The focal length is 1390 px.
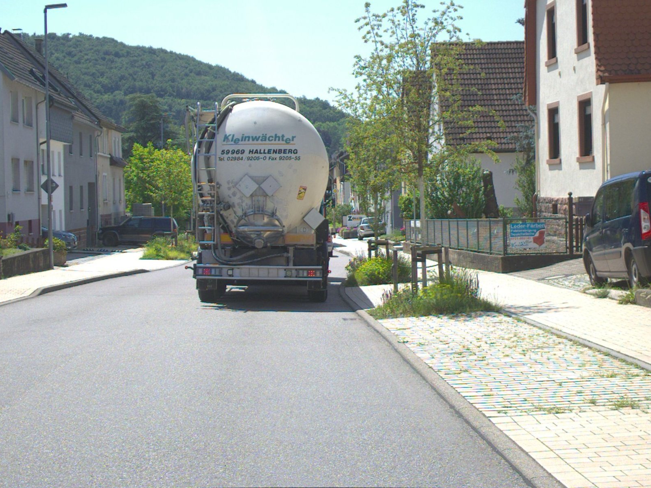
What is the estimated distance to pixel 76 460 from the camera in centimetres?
863

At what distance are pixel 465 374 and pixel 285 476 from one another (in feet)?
17.3

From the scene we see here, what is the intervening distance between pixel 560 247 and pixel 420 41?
46.1ft

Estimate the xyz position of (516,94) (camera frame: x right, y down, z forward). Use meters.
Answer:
(8.65, -6.71, 62.96)

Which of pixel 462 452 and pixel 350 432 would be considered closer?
pixel 462 452

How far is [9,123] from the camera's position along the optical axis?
174ft

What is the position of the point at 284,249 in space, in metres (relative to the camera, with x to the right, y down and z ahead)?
(-0.74, 0.09, 25.20)

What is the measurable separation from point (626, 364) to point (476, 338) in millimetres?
3621

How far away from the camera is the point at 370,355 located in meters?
15.7

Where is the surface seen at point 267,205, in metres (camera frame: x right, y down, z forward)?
(-1.01, -0.67, 24.49)

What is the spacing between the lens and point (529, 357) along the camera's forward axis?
14694 millimetres

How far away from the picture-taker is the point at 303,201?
81.1 ft

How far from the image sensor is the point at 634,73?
3263 cm

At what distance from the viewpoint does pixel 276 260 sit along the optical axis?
24.9 m

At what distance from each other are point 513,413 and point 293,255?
46.4 feet

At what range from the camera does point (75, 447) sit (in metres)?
9.19

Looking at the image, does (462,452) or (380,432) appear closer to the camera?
(462,452)

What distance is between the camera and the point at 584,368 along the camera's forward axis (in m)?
13.5

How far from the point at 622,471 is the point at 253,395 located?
4.49m

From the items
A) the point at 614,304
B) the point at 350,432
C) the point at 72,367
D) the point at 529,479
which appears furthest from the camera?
the point at 614,304

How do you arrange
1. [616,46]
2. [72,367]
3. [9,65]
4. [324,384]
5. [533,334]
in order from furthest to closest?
[9,65] > [616,46] > [533,334] > [72,367] > [324,384]

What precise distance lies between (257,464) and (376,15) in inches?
571

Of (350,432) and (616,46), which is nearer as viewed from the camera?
(350,432)
